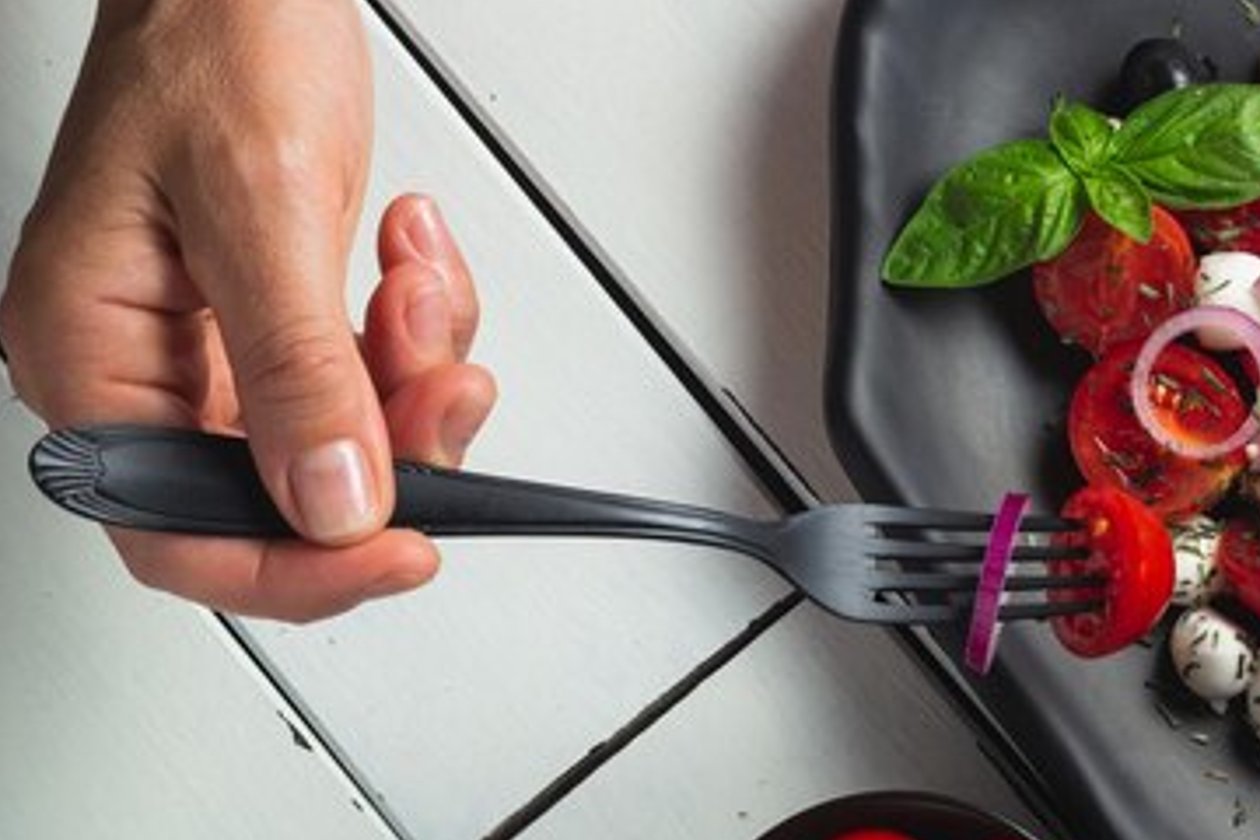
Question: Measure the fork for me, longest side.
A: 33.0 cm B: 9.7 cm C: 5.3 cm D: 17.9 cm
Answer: D

